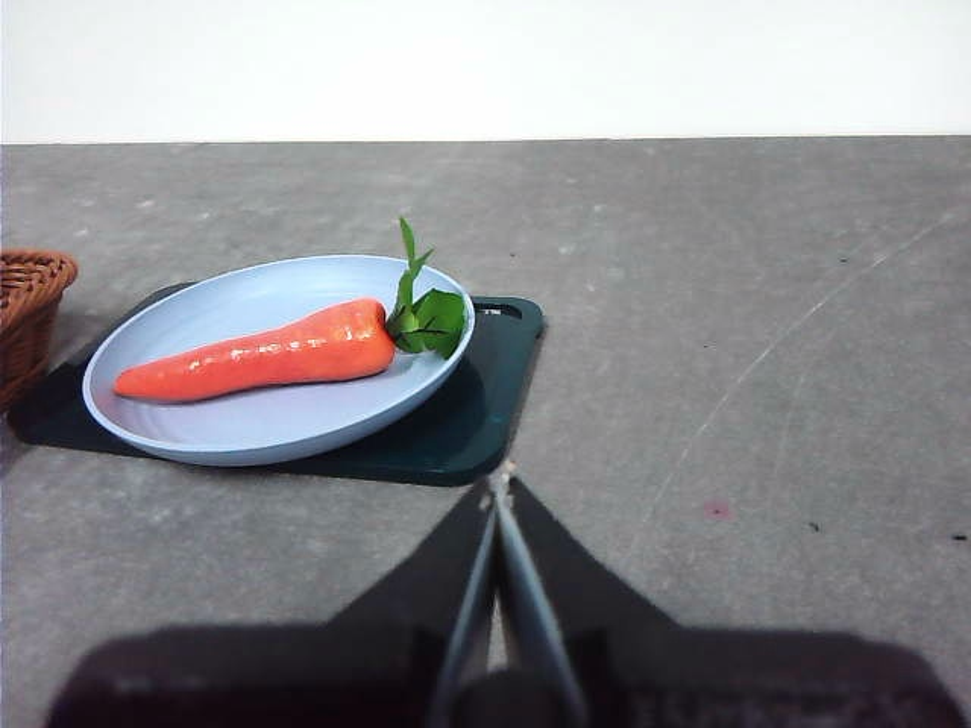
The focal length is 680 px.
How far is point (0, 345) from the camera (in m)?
0.345
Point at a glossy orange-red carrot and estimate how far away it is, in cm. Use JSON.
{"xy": [342, 342], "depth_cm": 34.6}
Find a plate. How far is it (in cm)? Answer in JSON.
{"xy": [267, 425], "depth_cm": 34.0}
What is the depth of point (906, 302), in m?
0.407
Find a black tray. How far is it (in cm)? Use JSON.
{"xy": [452, 439], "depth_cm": 32.3}
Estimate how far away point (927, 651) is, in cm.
22.7
